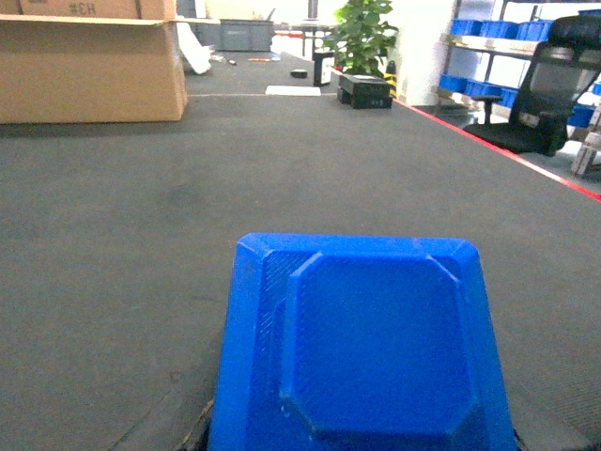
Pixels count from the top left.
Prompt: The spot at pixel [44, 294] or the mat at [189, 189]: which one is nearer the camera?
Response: Going with the spot at pixel [44, 294].

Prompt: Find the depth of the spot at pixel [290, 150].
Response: Around 34.8 inches.

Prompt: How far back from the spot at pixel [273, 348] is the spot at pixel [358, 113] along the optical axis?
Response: It's 45.3 inches deeper.

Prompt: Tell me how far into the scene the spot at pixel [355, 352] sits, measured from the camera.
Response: That's 2.5 inches.

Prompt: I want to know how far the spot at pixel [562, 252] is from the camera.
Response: It's roughly 21.4 inches from the lens.

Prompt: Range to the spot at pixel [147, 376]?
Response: Roughly 13.2 inches from the viewpoint.

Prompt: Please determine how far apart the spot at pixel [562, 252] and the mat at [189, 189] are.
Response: Best guess: 23.8 inches.

